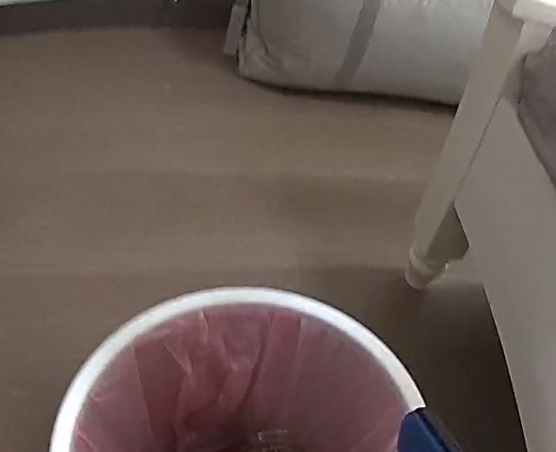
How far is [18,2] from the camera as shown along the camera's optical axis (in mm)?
1095

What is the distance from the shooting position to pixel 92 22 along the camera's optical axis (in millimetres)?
1172

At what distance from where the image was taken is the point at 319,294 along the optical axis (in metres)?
0.746

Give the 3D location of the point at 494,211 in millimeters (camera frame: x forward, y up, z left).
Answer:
(519, 20, -230)

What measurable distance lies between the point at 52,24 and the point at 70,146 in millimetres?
484

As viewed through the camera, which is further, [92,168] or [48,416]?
[92,168]

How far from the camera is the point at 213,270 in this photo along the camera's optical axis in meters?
0.750

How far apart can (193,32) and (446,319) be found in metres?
0.881

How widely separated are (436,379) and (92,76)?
0.900 meters

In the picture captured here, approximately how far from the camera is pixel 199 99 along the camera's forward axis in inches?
40.20

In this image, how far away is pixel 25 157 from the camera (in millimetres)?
864

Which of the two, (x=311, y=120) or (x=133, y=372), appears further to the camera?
(x=311, y=120)

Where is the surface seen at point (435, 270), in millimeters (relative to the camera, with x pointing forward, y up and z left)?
(725, -59, -227)

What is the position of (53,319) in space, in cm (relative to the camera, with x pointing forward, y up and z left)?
(65.8, -12.6, 30.4)

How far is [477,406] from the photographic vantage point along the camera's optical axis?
657 millimetres

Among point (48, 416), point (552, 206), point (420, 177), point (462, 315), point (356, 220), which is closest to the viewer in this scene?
point (552, 206)

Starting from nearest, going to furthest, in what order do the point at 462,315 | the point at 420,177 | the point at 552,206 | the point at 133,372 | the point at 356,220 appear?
the point at 133,372 < the point at 552,206 < the point at 462,315 < the point at 356,220 < the point at 420,177

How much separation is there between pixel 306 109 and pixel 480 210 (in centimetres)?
55.6

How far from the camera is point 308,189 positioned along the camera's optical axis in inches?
34.78

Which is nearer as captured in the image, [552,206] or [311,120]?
[552,206]

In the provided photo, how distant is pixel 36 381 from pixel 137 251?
24.7cm

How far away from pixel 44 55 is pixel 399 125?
0.814m

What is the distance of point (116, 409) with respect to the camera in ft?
1.176
